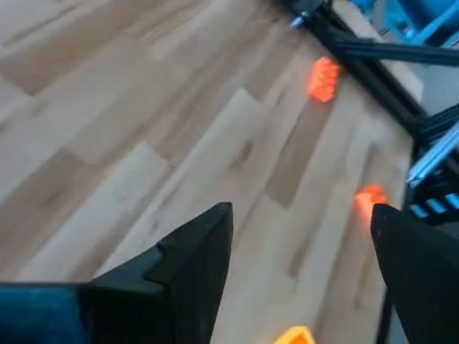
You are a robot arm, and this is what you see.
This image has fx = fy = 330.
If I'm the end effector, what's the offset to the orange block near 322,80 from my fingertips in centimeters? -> 5.4 to the right, then 0.1 up, then 40.7 forward
